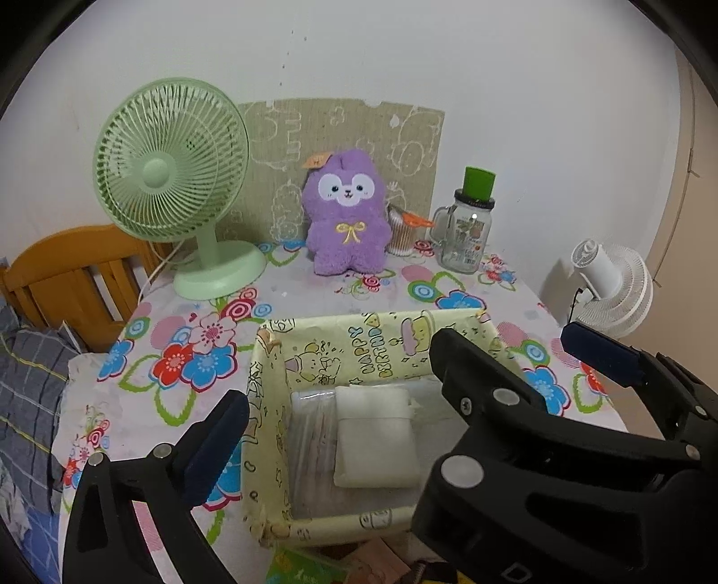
Question: Assuming the yellow cartoon-print fabric box at (359, 346) stays put, should the green lid be carried down or up in the picture to reach it?
Options: up | down
Answer: down

Question: Find the purple plush toy in the image. Is the green desk fan to the right or left of it?
Options: left | right
Answer: left

Question: In the wrist camera image, does the green desk fan need to be moved right or left to be at the green lid?
Options: right | left
Answer: right

Question: To reach the yellow cartoon-print fabric box at (359, 346), which is stationary, would the green lid move closer to the camera or farther from the camera?
Options: closer | farther
Answer: closer

Question: The green lid stays put; if you carried the yellow cartoon-print fabric box at (359, 346) there, would you move it right or left across the image?
Options: left | right
Answer: right

Question: Quick check: is the purple plush toy more than 70 mm wide?
Options: No | Yes
Answer: Yes

